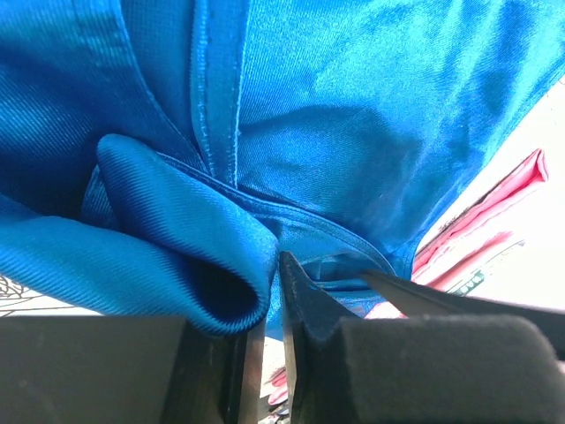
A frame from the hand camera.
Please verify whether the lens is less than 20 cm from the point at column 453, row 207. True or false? false
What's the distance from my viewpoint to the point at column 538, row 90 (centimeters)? 17.4 cm
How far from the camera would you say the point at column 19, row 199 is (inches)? 3.3 in
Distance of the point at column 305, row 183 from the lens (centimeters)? 13.9 cm
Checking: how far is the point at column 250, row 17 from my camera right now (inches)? 3.3 in
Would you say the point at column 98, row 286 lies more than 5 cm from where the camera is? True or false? true
